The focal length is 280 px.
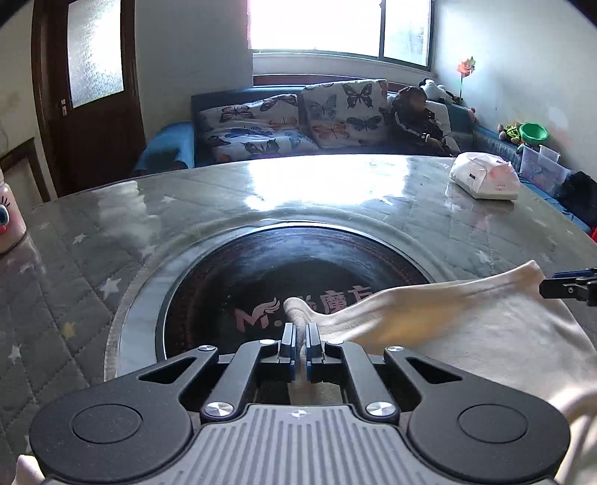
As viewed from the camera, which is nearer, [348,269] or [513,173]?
[348,269]

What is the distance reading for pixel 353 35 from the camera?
2011mm

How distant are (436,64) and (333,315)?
11.034ft

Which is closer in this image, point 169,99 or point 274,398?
point 274,398

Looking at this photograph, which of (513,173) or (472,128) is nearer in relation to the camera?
(513,173)

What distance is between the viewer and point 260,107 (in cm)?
146.2

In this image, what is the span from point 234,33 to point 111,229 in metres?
1.78

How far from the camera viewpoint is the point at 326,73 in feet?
6.81

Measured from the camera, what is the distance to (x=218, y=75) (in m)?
1.44

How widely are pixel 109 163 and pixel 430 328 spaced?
2.24 meters

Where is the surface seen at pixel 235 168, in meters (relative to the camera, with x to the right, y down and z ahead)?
(-0.108, -0.155, 0.433)

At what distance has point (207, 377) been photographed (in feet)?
0.26

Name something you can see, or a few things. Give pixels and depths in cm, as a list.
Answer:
- dark round hob (299, 269): 24.8 cm
- cream garment (466, 336): 17.2 cm

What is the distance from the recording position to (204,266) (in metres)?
0.25

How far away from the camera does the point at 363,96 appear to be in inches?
61.86

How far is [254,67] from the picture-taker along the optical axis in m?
1.88

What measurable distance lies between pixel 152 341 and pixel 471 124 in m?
2.74

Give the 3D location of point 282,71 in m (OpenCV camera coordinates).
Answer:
(-0.157, -1.634, 1.965)
